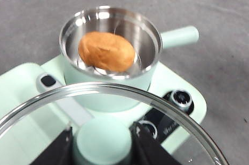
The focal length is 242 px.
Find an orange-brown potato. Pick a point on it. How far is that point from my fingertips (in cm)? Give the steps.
Where the fingertips would meet: at (105, 132), depth: about 12.3 cm
Orange-brown potato: at (106, 52), depth: about 36.2 cm
Forward = object depth - fingertip depth = 36.2 - 12.3 = 23.9 cm
Right of the fingertips: about 0.5 cm
Down from the fingertips: about -6.4 cm
Distance = sqrt(forward^2 + right^2 + down^2) = sqrt(23.9^2 + 0.5^2 + (-6.4)^2) = 24.7 cm
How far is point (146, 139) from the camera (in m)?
0.10
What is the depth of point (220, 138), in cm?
42.4
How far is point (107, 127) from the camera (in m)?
0.11
